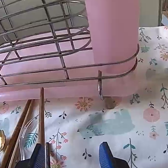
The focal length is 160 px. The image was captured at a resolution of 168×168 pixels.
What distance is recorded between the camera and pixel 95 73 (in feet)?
0.65

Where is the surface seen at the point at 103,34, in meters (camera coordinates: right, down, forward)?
(0.020, -0.050, 0.153)

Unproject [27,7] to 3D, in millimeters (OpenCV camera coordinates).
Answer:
(-334, -491, 862)

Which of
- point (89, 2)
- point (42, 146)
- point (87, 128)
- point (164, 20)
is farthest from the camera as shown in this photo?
point (164, 20)

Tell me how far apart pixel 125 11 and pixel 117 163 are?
0.13 meters

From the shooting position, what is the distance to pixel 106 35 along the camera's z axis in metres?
0.15

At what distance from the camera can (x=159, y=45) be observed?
280 mm

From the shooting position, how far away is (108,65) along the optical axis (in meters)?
0.18

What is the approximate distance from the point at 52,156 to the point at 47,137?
0.03 metres

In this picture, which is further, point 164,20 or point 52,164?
point 164,20

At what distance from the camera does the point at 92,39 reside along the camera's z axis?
0.17 metres

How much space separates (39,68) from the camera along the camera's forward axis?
218 millimetres

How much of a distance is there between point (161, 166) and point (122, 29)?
0.14 meters

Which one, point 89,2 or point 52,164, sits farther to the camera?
point 52,164

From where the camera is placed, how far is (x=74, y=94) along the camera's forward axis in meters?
0.20

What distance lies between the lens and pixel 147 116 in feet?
0.60

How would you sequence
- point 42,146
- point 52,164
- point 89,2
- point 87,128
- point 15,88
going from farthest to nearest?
1. point 15,88
2. point 87,128
3. point 52,164
4. point 89,2
5. point 42,146

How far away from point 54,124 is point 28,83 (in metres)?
0.07

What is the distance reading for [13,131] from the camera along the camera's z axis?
7.73 inches

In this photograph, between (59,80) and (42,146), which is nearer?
(42,146)

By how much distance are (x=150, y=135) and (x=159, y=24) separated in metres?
0.44

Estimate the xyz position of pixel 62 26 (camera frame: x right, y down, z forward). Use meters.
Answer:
(-0.127, -0.369, 0.961)

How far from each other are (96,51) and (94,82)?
0.125ft
